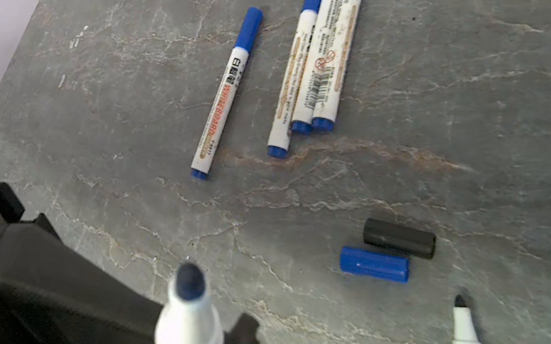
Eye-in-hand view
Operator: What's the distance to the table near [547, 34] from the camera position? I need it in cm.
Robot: Depth: 25.0 cm.
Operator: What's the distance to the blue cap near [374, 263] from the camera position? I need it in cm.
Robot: Depth: 24.9 cm.
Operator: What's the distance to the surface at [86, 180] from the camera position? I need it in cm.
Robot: Depth: 39.7 cm.
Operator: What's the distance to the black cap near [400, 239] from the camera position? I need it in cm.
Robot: Depth: 24.6 cm.
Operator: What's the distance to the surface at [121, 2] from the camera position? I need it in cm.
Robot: Depth: 44.4 cm.
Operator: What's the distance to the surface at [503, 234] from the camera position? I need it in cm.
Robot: Depth: 23.9 cm.
